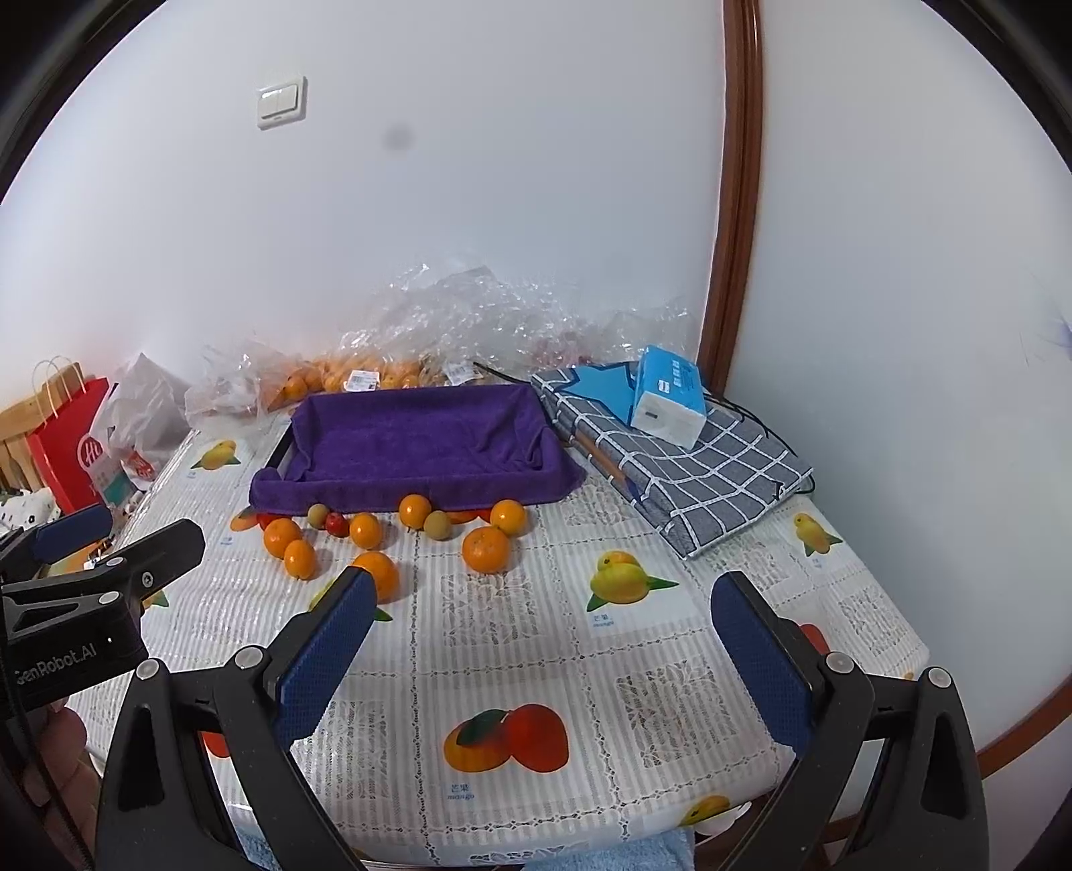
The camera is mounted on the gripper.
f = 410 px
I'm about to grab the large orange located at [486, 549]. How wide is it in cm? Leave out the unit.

4.1

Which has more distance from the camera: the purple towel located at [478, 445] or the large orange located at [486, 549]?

purple towel

